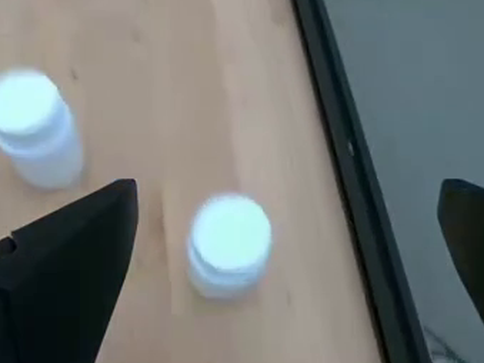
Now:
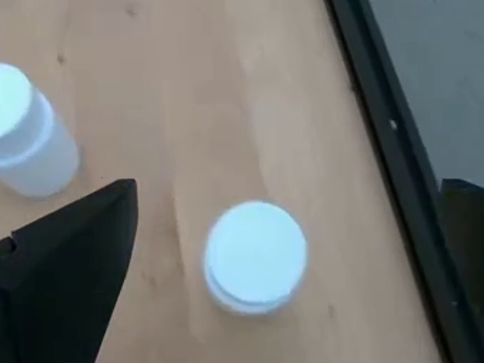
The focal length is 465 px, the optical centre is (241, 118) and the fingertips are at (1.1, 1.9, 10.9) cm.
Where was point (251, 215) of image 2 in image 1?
[229, 202]
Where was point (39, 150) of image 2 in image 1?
[57, 145]
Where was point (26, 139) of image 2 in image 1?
[48, 134]
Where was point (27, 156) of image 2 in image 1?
[47, 149]
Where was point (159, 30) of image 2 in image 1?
[158, 56]
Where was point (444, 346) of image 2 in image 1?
[380, 328]
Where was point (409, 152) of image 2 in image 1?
[361, 171]
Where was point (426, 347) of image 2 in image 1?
[365, 329]
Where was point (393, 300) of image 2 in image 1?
[340, 290]
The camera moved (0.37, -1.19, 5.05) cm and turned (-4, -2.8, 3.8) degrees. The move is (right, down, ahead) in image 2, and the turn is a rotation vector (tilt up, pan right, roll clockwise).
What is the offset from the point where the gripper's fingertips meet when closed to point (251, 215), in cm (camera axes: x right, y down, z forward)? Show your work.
Match in image 1: (229, 202)
Lens distortion: small
With the camera's turn undone = (229, 202) rotated by (4, 2.8, -3.8) degrees = (256, 169)
Shift in y = 169 − 215 = -46 px
Pixels from centre = 169 − 118 = 51 px
Depth = (focal length × move down − pixels from centre × move ahead) ÷ shift = (465 × (-1.19) − 51 × 5.05) ÷ (-46) = (-553.35 − 257.55) ÷ (-46) = -810.9 ÷ (-46) = 17.6 cm
Right of the camera = (x − centre x) × depth ÷ focal length = (251 − 241) × 17.6 ÷ 465 = 0.4 cm
Down from the camera = (y − centre y) × depth ÷ focal length = (215 − 118) × 17.6 ÷ 465 = 3.7 cm
Offset = (right, down, depth) − fingertips = (0.4, 3.7, 17.6) − (1.1, 1.9, 10.9) = (-0.7, 1.8, 6.7) cm
Between the fingers? no
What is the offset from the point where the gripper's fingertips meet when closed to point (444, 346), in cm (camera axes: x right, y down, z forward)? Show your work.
Match in image 1: (380, 328)
Lens distortion: small
With the camera's turn undone = (380, 328) rotated by (4, 2.8, -3.8) degrees = (413, 283)
Shift in y = 283 − 346 = -63 px
Pixels from centre = 283 − 118 = 165 px
Depth = (focal length × move down − pixels from centre × move ahead) ÷ shift = (465 × (-1.19) − 165 × 5.05) ÷ (-63) = (-553.35 − 833.25) ÷ (-63) = -1386.6 ÷ (-63) = 22.0 cm
Right of the camera ≈ 9.8 cm
Down from the camera ≈ 11.0 cm
Offset = (right, down, depth) − fingertips = (9.8, 11.0, 22.0) − (1.1, 1.9, 10.9) = (8.7, 9.1, 11.1) cm
Between the fingers? no
